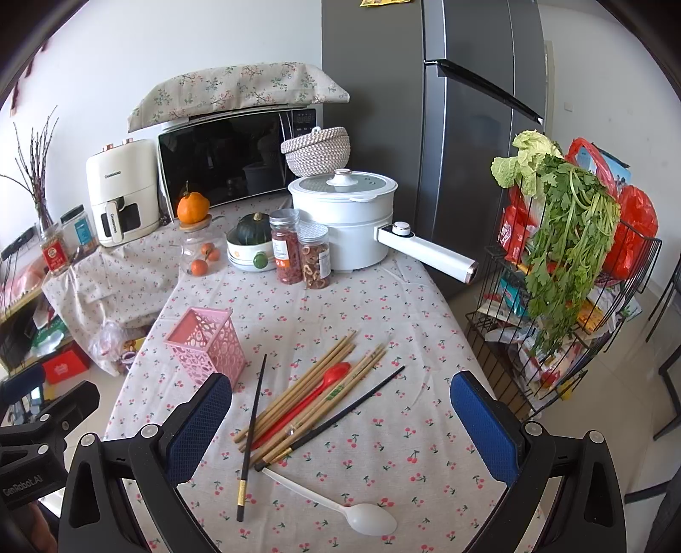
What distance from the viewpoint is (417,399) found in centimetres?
32.6

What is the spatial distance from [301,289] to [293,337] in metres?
0.129

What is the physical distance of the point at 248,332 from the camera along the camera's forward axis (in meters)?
0.434

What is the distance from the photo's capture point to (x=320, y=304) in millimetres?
490

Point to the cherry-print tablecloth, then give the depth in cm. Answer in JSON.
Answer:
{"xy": [383, 306], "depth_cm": 48.4}

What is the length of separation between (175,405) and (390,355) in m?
0.339

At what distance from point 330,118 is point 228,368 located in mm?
951

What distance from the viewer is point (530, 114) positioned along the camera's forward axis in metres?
0.658

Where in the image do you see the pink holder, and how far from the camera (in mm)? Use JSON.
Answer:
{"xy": [207, 347], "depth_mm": 275}

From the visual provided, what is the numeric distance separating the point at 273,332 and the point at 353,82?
0.836 meters

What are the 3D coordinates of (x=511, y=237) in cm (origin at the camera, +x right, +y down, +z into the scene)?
(31.1, -11.5, 40.3)

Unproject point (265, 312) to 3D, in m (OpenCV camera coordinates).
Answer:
(-0.143, 0.024, 0.474)

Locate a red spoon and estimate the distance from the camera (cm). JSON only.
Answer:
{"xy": [311, 398], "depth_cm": 33.3}

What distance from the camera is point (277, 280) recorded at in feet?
1.813

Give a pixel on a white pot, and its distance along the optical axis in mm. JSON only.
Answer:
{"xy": [345, 221], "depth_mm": 482}

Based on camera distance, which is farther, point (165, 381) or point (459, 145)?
point (459, 145)

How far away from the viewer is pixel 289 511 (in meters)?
0.210

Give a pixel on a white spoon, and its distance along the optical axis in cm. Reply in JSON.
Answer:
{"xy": [341, 508], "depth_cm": 21.1}

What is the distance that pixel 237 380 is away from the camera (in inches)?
13.94

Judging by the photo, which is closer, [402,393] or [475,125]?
[402,393]

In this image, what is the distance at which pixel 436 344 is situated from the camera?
1.326 feet

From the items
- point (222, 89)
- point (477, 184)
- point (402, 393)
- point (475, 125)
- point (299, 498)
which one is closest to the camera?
point (299, 498)
